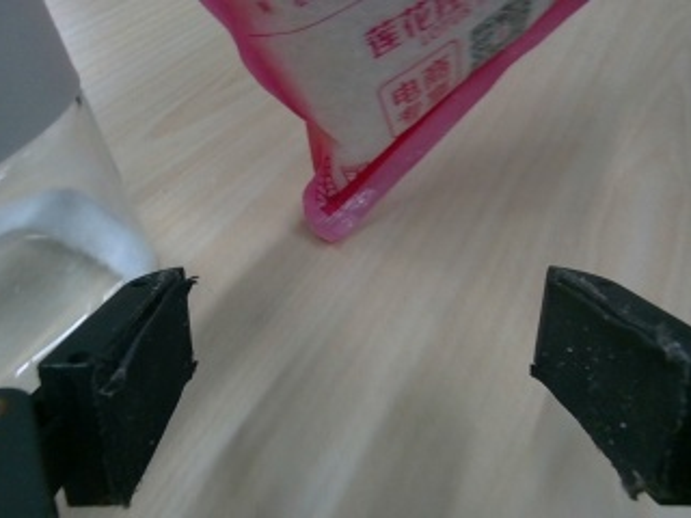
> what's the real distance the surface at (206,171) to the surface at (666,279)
16.9 centimetres
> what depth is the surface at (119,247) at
15.9 centimetres
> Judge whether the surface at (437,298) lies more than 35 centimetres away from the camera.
No
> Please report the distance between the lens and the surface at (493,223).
17.1 centimetres
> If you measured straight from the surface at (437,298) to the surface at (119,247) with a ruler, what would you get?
10.9 centimetres
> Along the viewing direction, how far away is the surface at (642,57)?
25.8 centimetres
